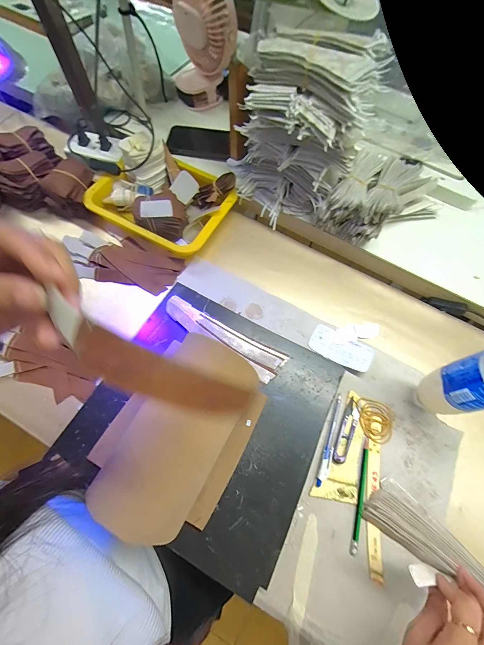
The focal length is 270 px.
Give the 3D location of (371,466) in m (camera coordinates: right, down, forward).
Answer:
(0.191, 0.211, 0.403)

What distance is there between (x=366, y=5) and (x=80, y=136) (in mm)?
570

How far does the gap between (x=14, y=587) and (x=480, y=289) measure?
696 millimetres

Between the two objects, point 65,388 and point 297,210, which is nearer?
point 65,388

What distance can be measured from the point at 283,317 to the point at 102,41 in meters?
0.65

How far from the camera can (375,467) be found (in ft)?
1.32

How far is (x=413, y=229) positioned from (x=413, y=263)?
0.257ft

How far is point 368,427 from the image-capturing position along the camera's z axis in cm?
42.3

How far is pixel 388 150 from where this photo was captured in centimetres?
56.4

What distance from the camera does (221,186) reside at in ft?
1.75

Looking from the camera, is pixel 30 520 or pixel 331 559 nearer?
pixel 30 520

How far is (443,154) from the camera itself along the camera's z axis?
57.7 cm

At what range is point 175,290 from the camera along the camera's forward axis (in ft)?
1.47

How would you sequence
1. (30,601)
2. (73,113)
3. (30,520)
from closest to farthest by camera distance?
1. (30,601)
2. (30,520)
3. (73,113)

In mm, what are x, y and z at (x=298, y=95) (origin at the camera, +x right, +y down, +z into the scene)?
(83, -332, 401)

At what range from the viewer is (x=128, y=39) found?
0.51 meters

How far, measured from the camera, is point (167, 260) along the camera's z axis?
505 millimetres

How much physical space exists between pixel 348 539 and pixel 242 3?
98.8 centimetres

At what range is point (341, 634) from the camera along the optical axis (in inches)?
12.99

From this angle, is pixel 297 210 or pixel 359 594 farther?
pixel 297 210

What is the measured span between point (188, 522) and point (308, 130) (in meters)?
0.55

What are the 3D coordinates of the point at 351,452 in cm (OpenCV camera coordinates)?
(16.3, 19.3, 40.7)

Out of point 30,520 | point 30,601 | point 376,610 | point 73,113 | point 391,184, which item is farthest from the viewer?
point 73,113
